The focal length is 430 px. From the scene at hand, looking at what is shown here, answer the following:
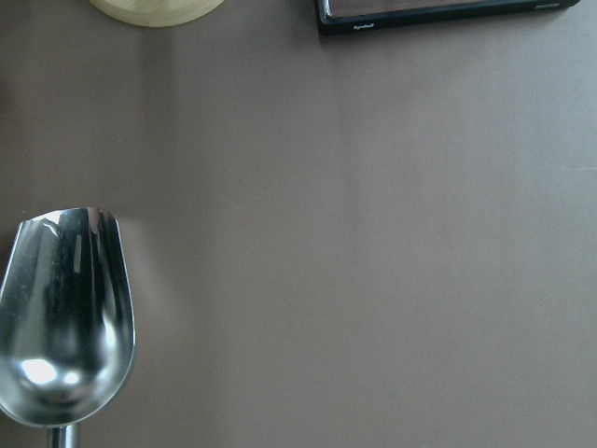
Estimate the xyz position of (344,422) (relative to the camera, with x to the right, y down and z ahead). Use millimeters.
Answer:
(34, 151, 327)

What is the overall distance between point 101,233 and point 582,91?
0.40 meters

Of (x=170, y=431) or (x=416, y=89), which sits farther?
(x=416, y=89)

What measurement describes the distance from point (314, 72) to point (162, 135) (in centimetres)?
13.0

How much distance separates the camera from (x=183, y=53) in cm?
34.1

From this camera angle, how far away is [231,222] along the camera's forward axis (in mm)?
334

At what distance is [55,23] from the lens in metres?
0.34

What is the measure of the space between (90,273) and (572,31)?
0.42 m

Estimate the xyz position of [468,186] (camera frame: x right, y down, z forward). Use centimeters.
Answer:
(13.4, -2.9, 34.1)

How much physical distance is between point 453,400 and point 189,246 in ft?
0.77

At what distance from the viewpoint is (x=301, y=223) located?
335 millimetres

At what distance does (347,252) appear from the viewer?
13.19 inches

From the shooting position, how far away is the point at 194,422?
323 millimetres

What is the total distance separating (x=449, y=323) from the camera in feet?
1.09

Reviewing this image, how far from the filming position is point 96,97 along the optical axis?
1.104ft

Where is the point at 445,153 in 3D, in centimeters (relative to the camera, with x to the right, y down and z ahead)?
(11.6, -5.5, 34.2)

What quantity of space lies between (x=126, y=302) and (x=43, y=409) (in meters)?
0.08

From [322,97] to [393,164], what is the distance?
0.254ft

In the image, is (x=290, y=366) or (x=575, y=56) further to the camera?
(x=575, y=56)

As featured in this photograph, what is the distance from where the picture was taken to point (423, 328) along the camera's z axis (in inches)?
13.11
